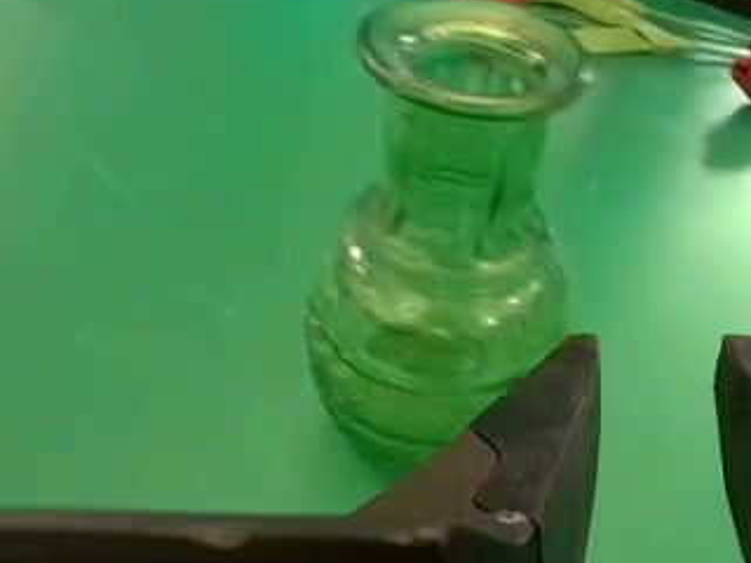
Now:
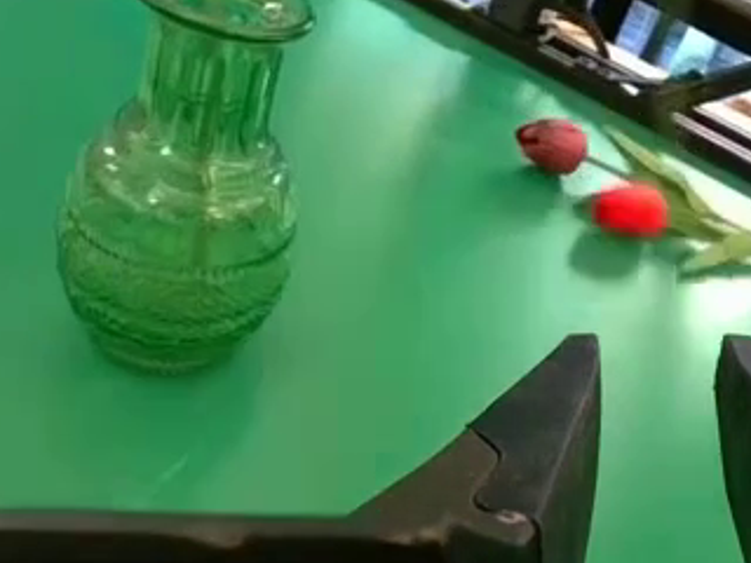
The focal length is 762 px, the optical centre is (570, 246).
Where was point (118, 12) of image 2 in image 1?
[289, 33]
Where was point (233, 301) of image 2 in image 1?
hidden
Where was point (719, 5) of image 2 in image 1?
out of view
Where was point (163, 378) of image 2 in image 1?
hidden
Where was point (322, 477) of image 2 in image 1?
out of view
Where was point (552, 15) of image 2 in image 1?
out of view
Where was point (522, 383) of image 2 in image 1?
on the gripper
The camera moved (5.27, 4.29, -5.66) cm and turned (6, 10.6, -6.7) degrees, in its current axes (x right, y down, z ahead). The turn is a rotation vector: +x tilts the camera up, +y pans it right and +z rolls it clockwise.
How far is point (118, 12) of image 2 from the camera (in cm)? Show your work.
In image 1: (289, 33)
Lens distortion: small
Corrected for the turn = (289, 33) rotated by (-6, -10.6, 6.7) degrees = (151, 61)
Shift in y = 61 - 12 = 49 px
Pixels from centre = 61 - 246 = -185 px
Depth = (focal length * move down - pixels from centre * move ahead) / shift = (762 * 4.29 - (-185) * (-5.66)) / 49 = (3268.98 - 1047.1) / 49 = 2221.88 / 49 = 45.3 cm
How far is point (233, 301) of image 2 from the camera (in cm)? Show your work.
In image 1: hidden, so can't triangulate
Depth: about 25.2 cm
